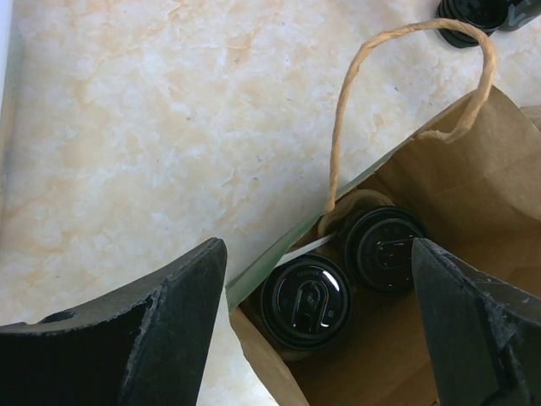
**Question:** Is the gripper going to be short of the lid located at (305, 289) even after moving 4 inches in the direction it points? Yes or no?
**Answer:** no

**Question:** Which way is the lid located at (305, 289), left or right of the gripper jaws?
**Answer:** left

